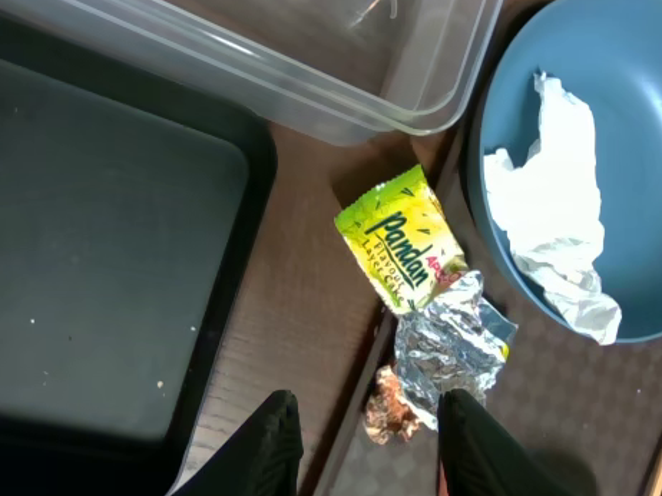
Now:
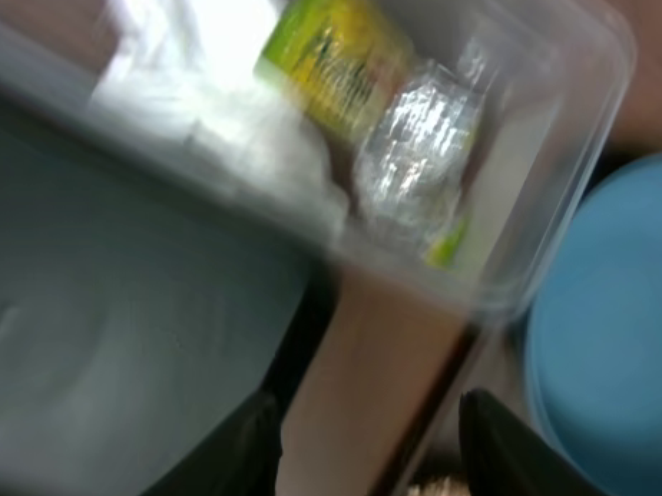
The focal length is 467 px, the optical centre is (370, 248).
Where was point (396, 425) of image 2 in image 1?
[361, 310]
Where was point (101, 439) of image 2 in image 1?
[54, 356]
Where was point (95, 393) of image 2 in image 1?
[40, 309]
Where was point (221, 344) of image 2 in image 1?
[167, 245]
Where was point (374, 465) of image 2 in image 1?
[345, 352]
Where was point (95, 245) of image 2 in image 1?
[13, 155]
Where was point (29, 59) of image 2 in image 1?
out of view
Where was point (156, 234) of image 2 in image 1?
[78, 137]
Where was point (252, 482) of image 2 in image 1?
on the gripper
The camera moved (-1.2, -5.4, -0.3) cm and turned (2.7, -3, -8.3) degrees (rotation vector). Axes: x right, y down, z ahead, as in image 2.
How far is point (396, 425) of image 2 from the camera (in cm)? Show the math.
Same point in image 1: (361, 310)
Lens distortion: small
With the camera's turn undone = (361, 310) rotated by (-2.7, 3, 8.3) degrees = (375, 332)
Shift in y = 332 - 425 = -93 px
Pixels from centre = 332 - 248 = 84 px
Depth = (focal length * move down - pixels from centre * move ahead) / shift = (467 * (-5.4) - 84 * (-0.3)) / (-93) = (-2521.8 - (-25.2)) / (-93) = -2496.6 / (-93) = 26.8 cm
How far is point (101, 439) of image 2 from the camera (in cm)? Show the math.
Same point in image 1: (54, 356)
Lens distortion: small
With the camera's turn undone = (54, 356) rotated by (-2.7, 3, 8.3) degrees = (72, 331)
Shift in y = 331 - 439 = -108 px
Pixels from centre = 331 - 248 = 83 px
Depth = (focal length * move down - pixels from centre * move ahead) / shift = (467 * (-5.4) - 83 * (-0.3)) / (-108) = (-2521.8 - (-24.9)) / (-108) = -2496.9 / (-108) = 23.1 cm
